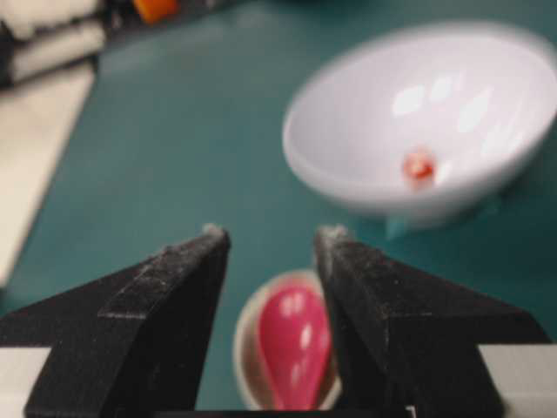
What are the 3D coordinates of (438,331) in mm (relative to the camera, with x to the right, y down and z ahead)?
(23, 16, 80)

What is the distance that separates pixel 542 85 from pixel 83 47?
0.66 m

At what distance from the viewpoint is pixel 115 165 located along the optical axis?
531 millimetres

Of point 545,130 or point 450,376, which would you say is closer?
point 450,376

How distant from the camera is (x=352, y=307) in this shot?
0.11m

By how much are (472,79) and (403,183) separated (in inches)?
3.15

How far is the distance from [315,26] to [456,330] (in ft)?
1.87

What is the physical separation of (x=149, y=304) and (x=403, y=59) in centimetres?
33.3

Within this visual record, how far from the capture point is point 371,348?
9.6 cm

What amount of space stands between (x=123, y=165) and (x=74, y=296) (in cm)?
44.7

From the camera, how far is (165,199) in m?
0.46

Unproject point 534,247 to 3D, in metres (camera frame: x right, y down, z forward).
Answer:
(0.139, 0.016, 0.302)

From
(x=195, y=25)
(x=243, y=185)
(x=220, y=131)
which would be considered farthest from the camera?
(x=195, y=25)

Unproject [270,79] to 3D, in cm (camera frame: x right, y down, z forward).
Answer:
(-0.5, -13.4, 55.0)

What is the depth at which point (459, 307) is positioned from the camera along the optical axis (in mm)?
88

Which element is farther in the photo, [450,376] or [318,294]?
[318,294]

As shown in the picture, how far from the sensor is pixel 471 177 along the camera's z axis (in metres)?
0.27

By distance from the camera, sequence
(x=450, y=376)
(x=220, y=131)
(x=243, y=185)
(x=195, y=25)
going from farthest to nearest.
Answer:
(x=195, y=25) > (x=220, y=131) > (x=243, y=185) > (x=450, y=376)

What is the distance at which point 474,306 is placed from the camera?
0.09 metres

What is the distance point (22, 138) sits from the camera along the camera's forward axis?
2.157 ft

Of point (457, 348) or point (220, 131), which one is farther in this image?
point (220, 131)

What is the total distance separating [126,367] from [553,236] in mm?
283

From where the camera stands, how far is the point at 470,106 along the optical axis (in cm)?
36.4
